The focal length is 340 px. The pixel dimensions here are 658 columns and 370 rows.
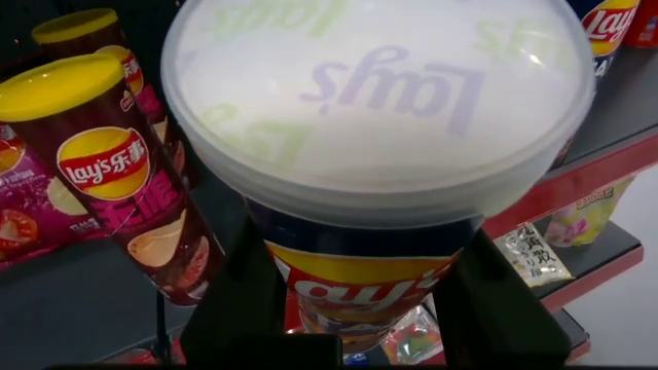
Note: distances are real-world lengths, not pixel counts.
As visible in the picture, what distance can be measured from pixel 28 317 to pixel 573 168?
57.7cm

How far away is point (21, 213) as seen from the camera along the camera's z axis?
1.133 feet

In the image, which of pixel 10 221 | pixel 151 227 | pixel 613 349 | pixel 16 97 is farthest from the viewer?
pixel 613 349

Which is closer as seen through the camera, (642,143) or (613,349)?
(642,143)

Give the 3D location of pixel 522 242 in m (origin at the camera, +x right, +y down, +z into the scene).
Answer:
(0.442, 0.111, 0.756)

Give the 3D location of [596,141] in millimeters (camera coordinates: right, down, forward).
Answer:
(312, -62, 384)

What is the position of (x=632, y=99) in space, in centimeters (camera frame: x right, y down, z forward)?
(40.5, -12.7, 44.0)

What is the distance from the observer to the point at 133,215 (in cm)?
21.4

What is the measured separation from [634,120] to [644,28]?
254 millimetres

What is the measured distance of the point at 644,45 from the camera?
542 mm

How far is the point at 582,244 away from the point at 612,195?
0.130 metres

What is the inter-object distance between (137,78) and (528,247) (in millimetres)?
803

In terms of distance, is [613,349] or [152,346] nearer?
[152,346]

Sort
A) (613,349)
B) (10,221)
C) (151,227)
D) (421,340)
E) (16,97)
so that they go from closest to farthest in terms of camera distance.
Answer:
(16,97) → (151,227) → (10,221) → (421,340) → (613,349)

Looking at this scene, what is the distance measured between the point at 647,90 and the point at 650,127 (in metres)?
0.103

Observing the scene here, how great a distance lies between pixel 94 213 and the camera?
210 mm

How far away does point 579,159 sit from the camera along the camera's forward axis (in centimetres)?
36.1

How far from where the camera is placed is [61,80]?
176mm

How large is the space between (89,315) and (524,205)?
44.3cm

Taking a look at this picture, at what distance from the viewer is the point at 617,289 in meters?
1.188

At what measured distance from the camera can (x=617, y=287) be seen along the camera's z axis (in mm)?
1193

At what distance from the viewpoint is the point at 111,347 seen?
11.18 inches

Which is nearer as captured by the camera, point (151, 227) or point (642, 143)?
point (151, 227)
